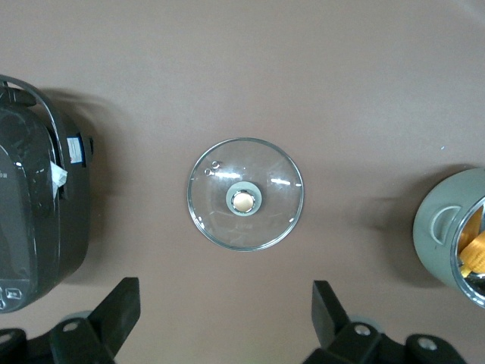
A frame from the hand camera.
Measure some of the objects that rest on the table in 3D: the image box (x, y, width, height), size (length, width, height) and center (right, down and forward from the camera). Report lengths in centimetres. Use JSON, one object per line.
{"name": "glass pot lid", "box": [187, 138, 117, 113], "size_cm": [23.5, 23.2, 6.0], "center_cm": [0.5, 3.4, 58.4]}

